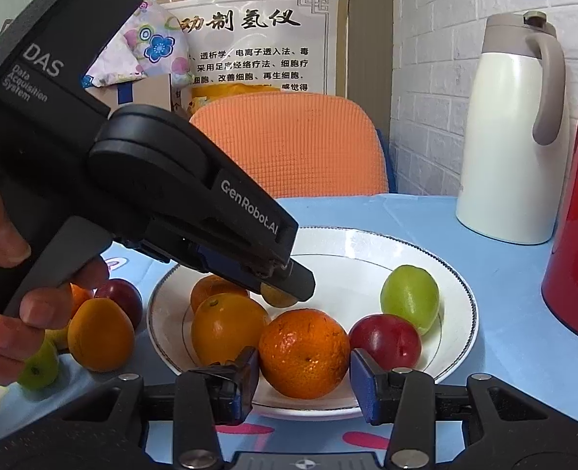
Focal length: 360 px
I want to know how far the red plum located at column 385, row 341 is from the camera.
roughly 0.162 m
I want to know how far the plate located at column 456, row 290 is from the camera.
roughly 0.213 m
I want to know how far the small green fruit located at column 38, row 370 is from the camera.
roughly 0.162 m
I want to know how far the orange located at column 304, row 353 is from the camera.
roughly 0.128 m
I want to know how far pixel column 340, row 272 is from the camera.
roughly 0.280 m
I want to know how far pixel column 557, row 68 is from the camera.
roughly 0.227 m
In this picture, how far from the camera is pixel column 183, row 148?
roughly 0.100 m
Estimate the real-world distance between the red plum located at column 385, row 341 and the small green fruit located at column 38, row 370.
roughly 0.193 m
